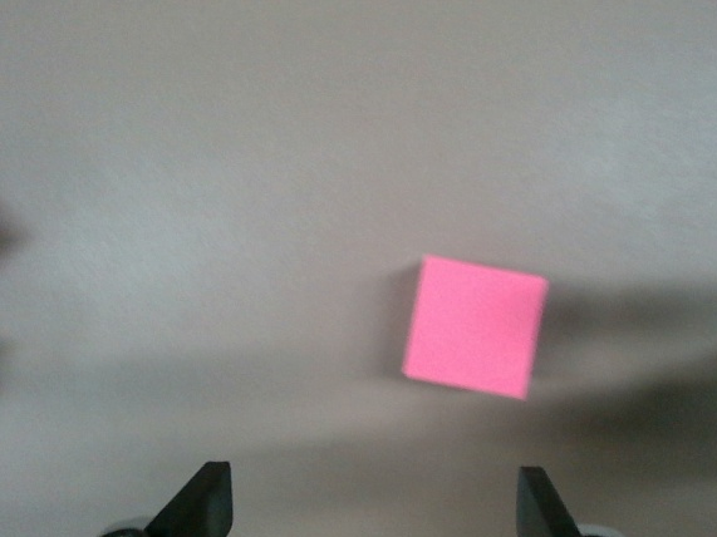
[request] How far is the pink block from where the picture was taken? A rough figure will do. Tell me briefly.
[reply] Looking through the camera, the pink block is about 23cm away.
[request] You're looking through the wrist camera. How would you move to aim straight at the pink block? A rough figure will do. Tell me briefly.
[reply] Depth aside, aligning with the pink block needs a move of 5cm right and 5cm up.
